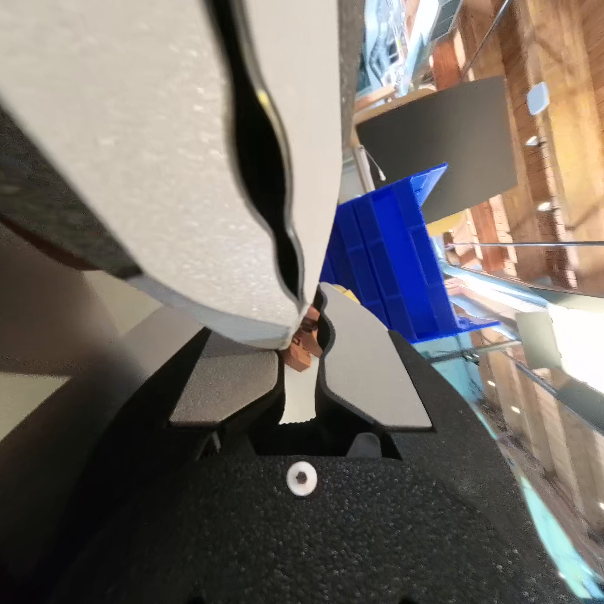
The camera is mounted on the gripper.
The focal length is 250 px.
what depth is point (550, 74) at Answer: 2527 mm
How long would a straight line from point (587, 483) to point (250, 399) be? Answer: 7302 mm
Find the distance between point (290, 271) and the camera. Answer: 69 mm
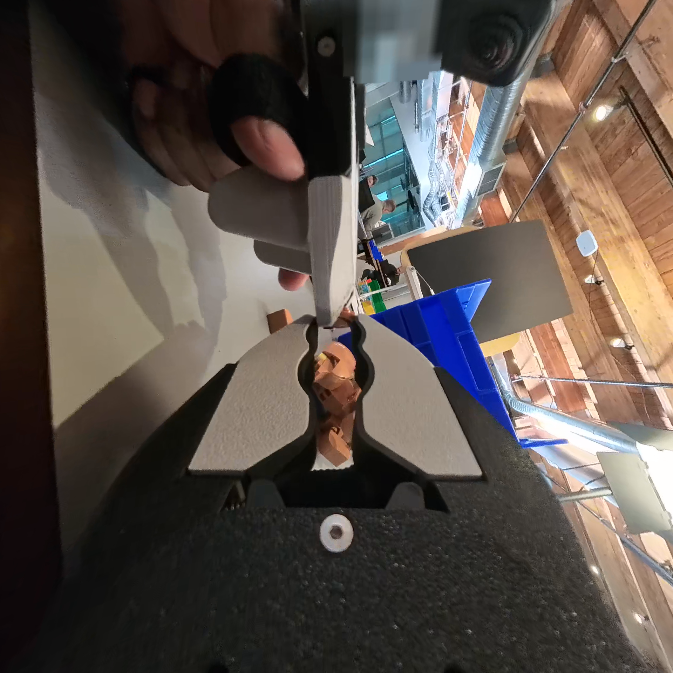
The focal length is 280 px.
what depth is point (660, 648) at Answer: 4297 mm
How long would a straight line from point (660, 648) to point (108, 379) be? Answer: 8065 mm
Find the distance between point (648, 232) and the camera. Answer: 2786 mm
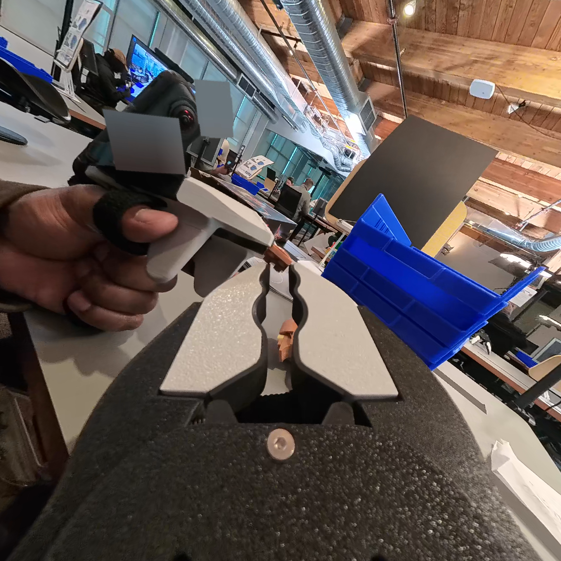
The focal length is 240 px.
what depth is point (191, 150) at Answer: 1974 mm
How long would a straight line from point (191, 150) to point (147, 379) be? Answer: 2322 mm
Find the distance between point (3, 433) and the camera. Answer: 125 mm
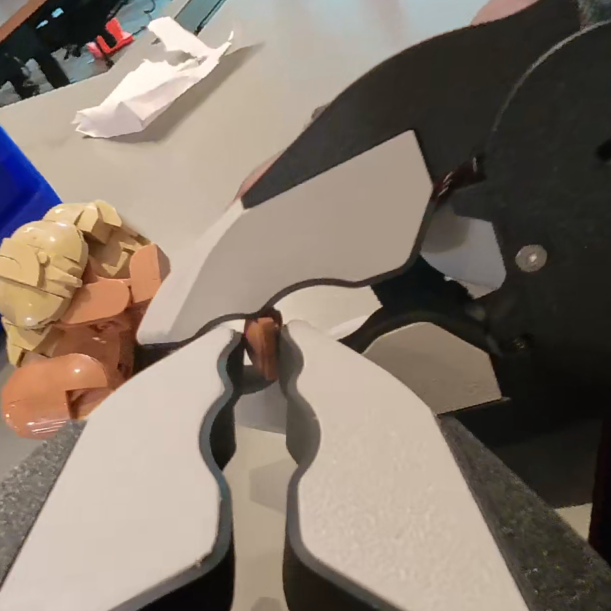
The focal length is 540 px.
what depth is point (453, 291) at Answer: 152 mm
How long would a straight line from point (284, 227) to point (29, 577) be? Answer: 89 mm
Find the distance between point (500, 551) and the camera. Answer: 70 mm
